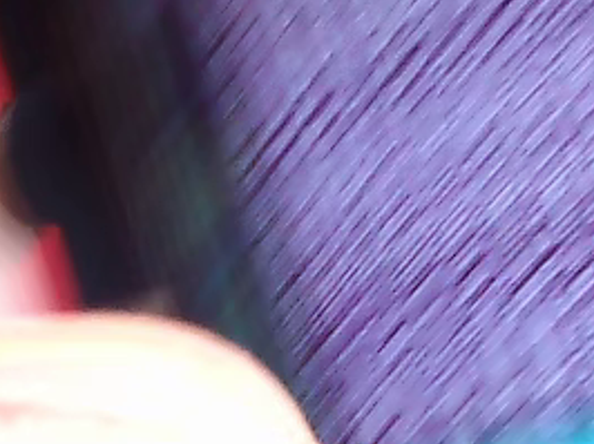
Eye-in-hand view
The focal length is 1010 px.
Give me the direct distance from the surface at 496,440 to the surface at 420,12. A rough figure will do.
roughly 0.12 m
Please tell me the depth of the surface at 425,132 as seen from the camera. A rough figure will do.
roughly 0.30 m
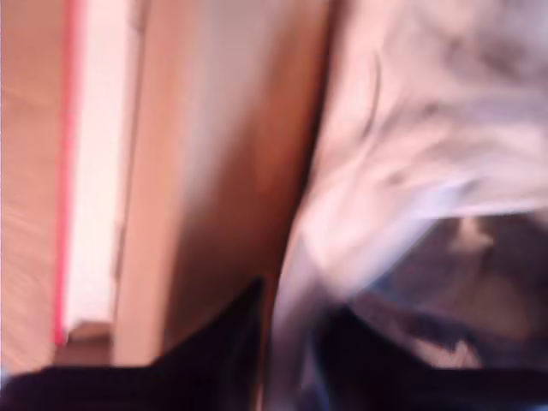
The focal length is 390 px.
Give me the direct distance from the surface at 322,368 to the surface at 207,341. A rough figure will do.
roughly 0.03 m
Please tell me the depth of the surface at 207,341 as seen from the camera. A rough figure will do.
roughly 0.09 m
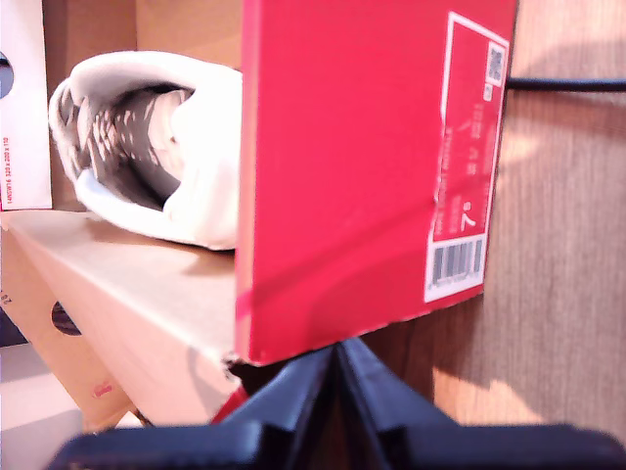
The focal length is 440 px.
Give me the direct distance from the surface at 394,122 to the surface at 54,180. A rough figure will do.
roughly 0.33 m
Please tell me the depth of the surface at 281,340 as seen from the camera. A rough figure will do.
roughly 0.10 m
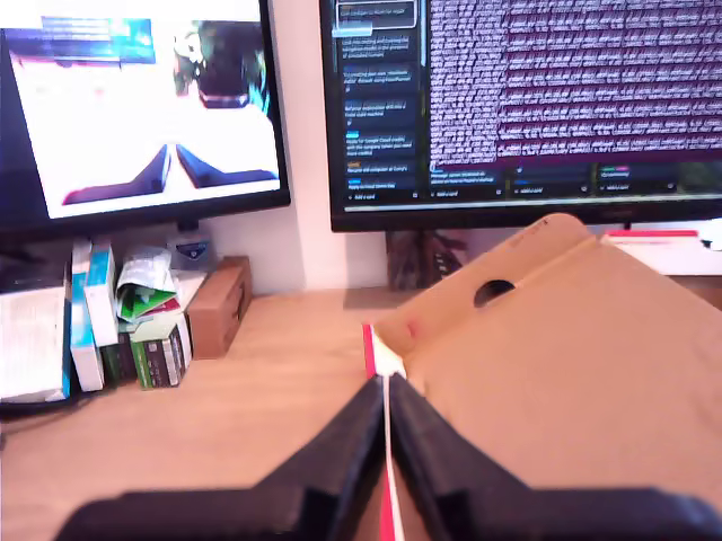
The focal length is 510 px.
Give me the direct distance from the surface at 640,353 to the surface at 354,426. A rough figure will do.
roughly 0.25 m
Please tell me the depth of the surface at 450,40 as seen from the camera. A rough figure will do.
roughly 0.44 m
